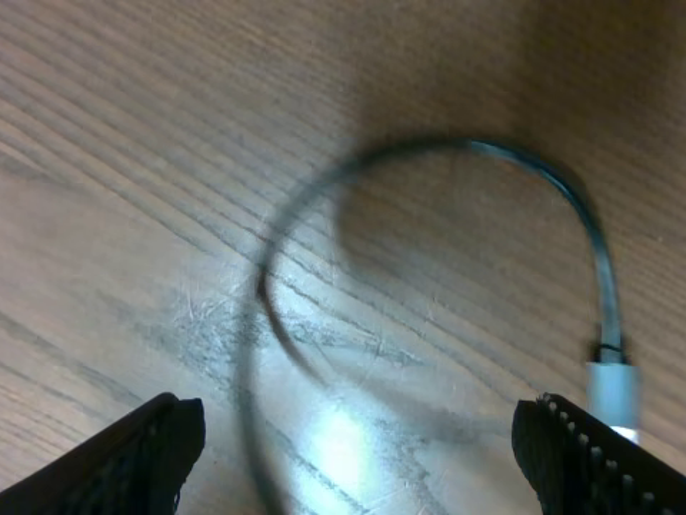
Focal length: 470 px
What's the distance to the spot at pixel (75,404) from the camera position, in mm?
199
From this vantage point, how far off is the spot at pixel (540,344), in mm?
170
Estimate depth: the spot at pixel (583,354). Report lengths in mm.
169
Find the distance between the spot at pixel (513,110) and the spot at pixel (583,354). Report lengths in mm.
93
